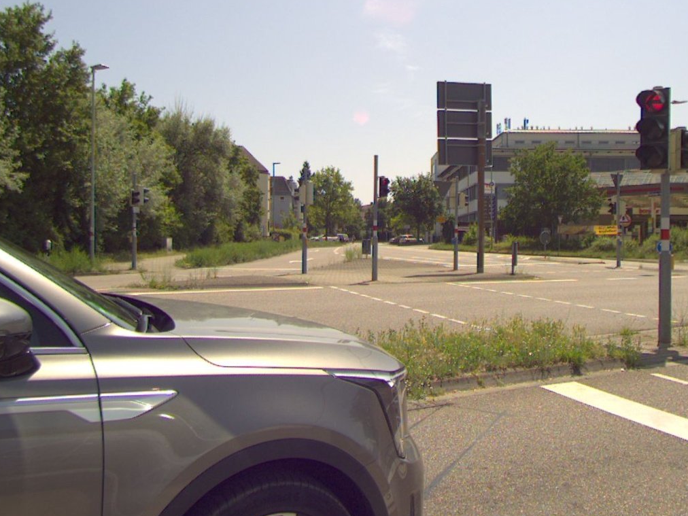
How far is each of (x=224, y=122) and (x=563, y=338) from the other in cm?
3914

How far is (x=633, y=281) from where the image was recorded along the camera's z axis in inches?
765

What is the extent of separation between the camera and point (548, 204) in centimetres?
5506

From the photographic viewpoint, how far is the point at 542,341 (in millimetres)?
7424

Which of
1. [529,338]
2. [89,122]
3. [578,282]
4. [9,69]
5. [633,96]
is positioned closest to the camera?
[529,338]

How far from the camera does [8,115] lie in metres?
24.6

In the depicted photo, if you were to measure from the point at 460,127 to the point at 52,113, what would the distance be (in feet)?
52.3

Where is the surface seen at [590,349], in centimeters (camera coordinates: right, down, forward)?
(285, 101, 785)

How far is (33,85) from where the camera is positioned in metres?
26.1

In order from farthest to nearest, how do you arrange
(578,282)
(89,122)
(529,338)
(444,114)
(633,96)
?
(89,122), (444,114), (578,282), (633,96), (529,338)

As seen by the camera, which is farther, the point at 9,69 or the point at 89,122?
the point at 89,122

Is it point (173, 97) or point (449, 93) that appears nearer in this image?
point (449, 93)

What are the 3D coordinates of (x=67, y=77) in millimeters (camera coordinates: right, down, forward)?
(-11264, -7060, 26771)

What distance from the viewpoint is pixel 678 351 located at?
856cm

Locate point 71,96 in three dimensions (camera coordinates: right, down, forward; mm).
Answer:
(-11361, -6473, 27441)

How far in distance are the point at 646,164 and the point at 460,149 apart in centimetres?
1528

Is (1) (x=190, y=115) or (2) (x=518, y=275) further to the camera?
(1) (x=190, y=115)

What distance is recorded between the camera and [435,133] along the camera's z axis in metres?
24.3

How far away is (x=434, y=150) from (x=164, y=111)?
24723mm

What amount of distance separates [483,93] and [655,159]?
15949 mm

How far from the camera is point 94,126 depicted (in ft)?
89.7

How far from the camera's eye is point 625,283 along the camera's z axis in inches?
738

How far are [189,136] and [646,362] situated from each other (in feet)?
128
